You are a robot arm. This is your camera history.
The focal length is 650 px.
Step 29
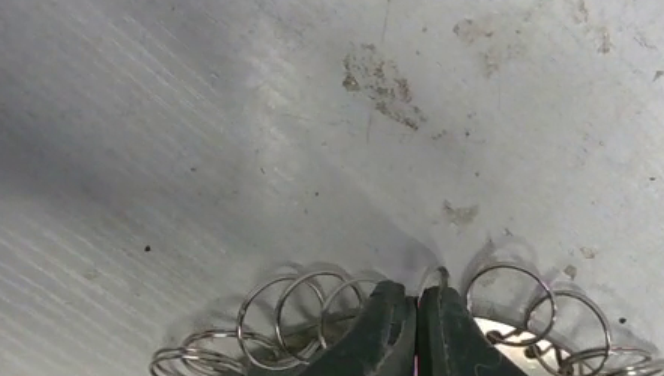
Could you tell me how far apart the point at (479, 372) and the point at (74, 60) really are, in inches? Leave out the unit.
4.2
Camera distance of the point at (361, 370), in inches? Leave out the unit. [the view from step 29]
3.4
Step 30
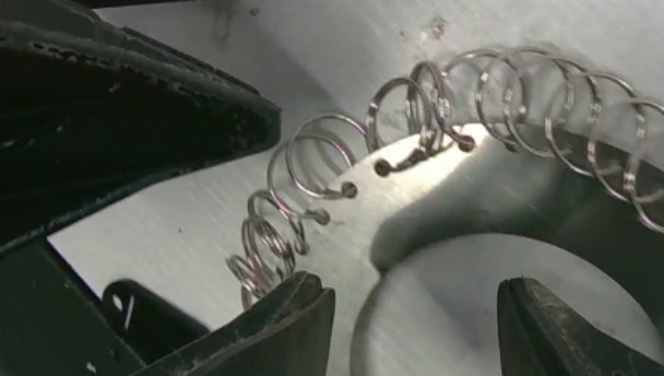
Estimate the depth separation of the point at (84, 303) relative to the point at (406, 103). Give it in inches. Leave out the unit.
3.1
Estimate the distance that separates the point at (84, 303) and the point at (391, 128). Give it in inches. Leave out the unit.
5.4
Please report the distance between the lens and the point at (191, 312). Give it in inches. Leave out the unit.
8.6
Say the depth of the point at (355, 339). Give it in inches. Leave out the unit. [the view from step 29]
3.9
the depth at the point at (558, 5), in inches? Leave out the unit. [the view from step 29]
5.3
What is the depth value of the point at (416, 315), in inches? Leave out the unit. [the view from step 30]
7.0
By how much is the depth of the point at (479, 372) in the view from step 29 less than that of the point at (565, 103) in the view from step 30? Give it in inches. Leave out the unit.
2.4
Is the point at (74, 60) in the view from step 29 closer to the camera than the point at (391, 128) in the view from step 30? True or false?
True
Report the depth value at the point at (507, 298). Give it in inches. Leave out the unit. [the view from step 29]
6.3
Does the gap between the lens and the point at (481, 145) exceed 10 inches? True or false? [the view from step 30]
False
